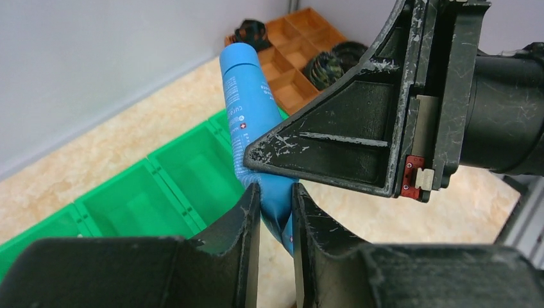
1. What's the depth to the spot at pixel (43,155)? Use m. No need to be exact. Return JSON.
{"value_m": 0.53}
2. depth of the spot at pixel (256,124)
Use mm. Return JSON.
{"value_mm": 162}
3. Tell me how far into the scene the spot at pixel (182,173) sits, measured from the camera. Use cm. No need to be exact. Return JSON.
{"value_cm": 53}
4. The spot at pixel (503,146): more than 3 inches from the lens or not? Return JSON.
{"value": true}
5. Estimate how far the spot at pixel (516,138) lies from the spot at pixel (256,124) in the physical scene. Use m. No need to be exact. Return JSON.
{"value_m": 0.13}
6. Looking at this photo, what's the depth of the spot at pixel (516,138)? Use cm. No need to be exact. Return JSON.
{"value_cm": 12}
